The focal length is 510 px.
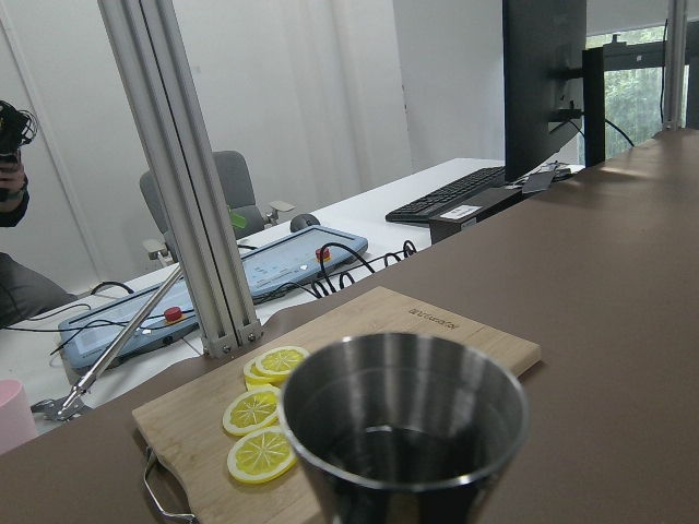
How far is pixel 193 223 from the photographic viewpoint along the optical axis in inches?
21.13

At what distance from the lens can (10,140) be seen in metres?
1.000

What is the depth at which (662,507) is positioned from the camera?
327mm

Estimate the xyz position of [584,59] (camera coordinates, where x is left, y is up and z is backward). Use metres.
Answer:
(-0.474, 0.415, -1.023)

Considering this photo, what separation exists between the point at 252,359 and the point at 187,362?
103mm

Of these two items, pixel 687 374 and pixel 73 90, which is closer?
pixel 687 374

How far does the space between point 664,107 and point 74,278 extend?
226.4 cm

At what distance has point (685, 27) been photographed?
43.69 inches

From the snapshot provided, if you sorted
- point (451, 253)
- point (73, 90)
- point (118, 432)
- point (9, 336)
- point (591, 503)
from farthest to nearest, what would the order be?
point (73, 90)
point (9, 336)
point (451, 253)
point (118, 432)
point (591, 503)

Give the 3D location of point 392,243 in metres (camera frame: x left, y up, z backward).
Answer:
(-0.094, 0.046, -1.115)

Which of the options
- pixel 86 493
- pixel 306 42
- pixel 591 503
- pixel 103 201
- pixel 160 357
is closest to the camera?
pixel 591 503

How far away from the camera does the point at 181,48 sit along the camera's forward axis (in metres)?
0.499

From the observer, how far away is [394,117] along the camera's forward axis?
236.4 centimetres

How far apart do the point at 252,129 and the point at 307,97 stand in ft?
1.155

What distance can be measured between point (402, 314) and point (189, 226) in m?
0.253

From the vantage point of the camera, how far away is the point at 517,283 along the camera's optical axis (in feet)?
2.107

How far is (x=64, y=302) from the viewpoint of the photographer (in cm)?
120.4

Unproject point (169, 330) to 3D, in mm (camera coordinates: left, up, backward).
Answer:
(303, -110, -856)

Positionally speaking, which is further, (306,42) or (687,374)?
(306,42)

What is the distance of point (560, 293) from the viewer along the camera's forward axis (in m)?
0.601

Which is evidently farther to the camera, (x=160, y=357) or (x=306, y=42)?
(x=306, y=42)

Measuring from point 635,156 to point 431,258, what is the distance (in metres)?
0.610

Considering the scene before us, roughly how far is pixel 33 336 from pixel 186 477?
782 millimetres
